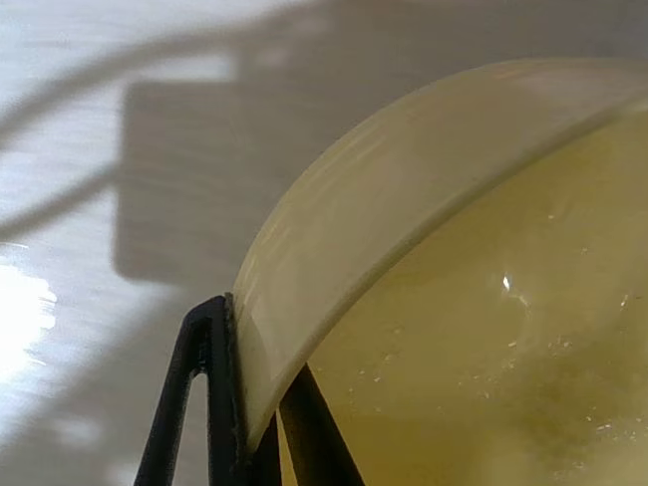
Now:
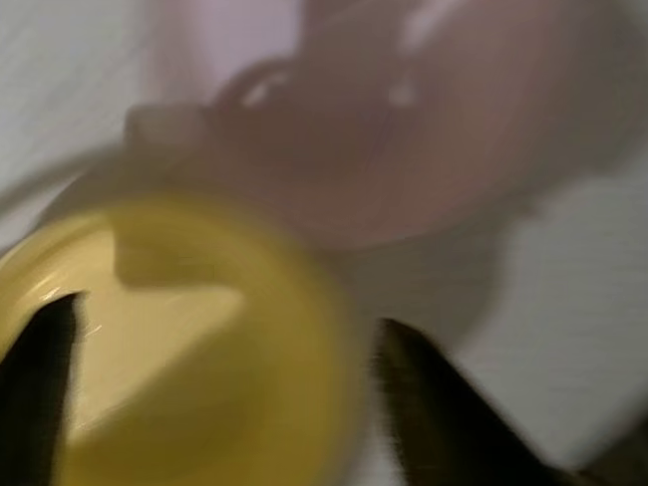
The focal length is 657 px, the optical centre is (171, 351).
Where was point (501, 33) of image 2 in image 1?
out of view
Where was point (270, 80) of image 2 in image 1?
out of view
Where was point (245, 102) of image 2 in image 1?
out of view
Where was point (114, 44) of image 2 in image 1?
out of view
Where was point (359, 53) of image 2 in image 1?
out of view
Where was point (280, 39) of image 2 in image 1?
out of view
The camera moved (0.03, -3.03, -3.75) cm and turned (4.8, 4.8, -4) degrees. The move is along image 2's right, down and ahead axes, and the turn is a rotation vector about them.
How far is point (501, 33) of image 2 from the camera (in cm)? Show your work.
Match in image 1: out of view, so can't triangulate
Estimated depth ≈ 22.1 cm
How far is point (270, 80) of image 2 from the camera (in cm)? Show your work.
Match in image 1: out of view, so can't triangulate
Estimated depth ≈ 21.3 cm
